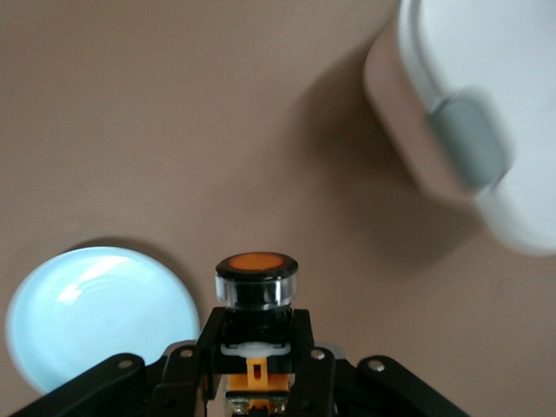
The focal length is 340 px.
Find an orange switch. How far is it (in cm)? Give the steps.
Position in the image: (257, 282)
Edges: (215, 281), (294, 281)
Span in pixels = 294 − 215 = 79 px
Actual span ≈ 3.1 cm
Distance from the camera = focal length × actual span / span in pixels = 340 × 3.1 / 79 = 13.3 cm
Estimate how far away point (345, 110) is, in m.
0.35
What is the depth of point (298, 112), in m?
0.35
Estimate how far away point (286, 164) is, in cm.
35.7
